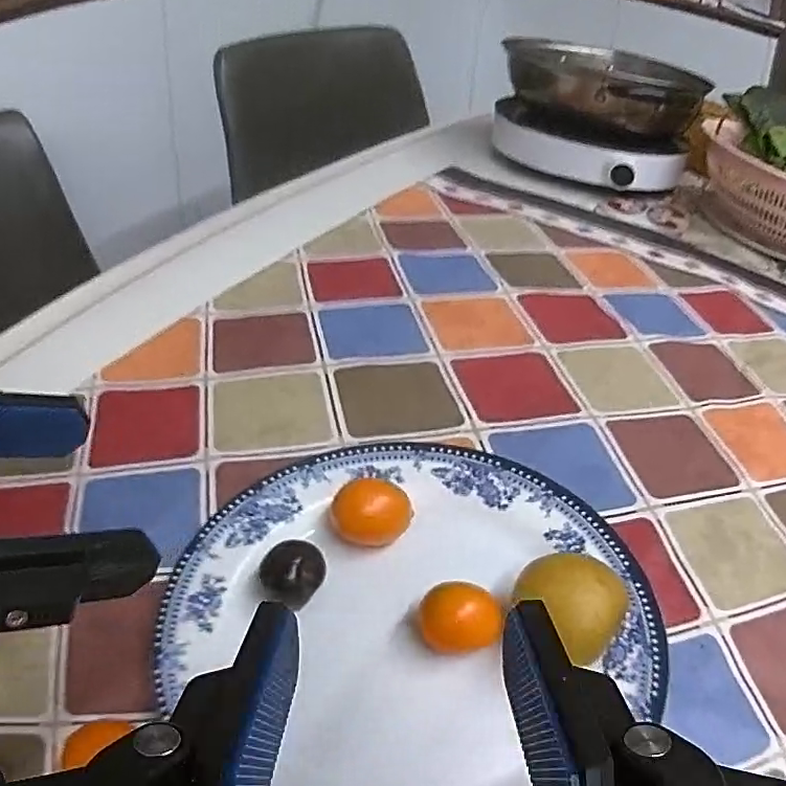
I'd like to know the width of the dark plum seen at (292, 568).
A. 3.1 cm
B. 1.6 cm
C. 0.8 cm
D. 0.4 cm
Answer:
A
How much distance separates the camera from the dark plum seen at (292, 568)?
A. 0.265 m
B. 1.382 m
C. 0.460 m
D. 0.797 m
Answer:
A
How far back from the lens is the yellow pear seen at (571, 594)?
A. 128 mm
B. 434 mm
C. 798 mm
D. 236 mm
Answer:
D
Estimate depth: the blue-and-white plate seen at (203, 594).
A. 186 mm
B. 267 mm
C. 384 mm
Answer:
B
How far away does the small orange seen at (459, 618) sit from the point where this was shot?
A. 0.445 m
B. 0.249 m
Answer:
B
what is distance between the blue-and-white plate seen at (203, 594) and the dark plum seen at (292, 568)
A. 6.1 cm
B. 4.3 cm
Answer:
B
